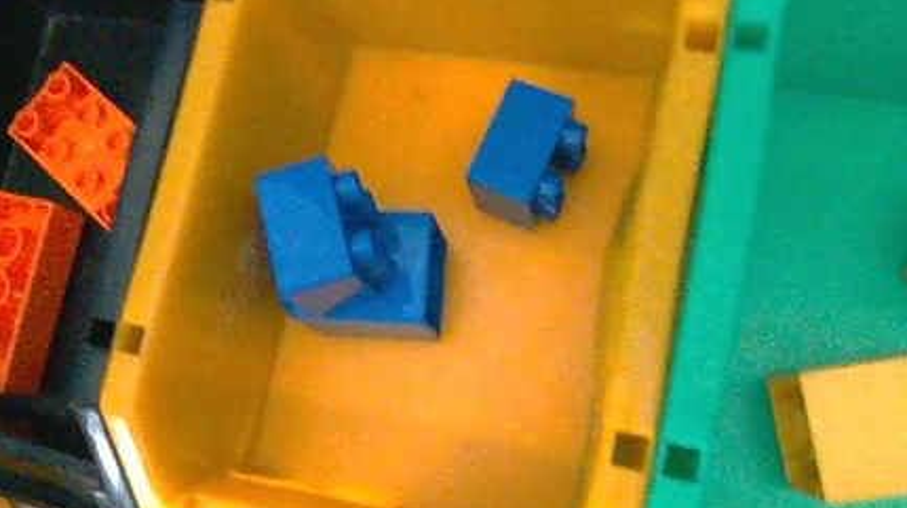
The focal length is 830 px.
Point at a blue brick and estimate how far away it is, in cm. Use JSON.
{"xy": [530, 148], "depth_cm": 22.4}
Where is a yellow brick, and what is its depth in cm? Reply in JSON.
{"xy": [901, 424], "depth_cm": 19.0}
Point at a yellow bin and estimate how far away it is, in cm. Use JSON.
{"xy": [450, 485], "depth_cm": 24.4}
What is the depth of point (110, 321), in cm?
19.6
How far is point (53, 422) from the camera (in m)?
0.264
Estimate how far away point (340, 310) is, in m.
0.228
